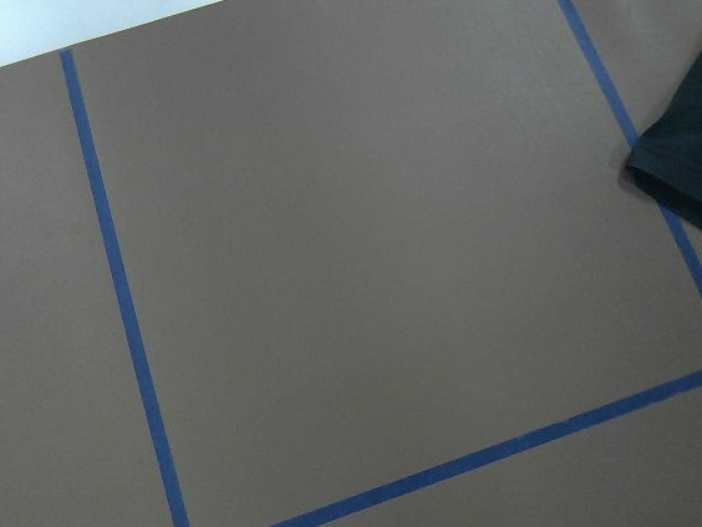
**Question:** 51 centimetres: is pixel x=274, y=411 farther than that from the camera?
A: Yes B: No
**Answer:** B

**Question:** how far is pixel x=581, y=298 from pixel x=274, y=411 in real life
A: 14.2 centimetres B: 23.5 centimetres
**Answer:** B

**Question:** Looking at this photo, what's the depth of pixel x=529, y=424?
A: 21.1 centimetres B: 77.7 centimetres C: 40.5 centimetres
**Answer:** C

**Question:** How far is pixel x=529, y=424 to pixel x=92, y=492?
A: 6.9 centimetres B: 30.3 centimetres C: 14.5 centimetres
**Answer:** B

**Question:** Pixel x=28, y=91 vs pixel x=92, y=492, which is nearer the lens?
A: pixel x=92, y=492 B: pixel x=28, y=91
**Answer:** A

**Question:** From this vantage point, how far off is pixel x=125, y=399?
A: 40.4 centimetres B: 61.1 centimetres
**Answer:** A

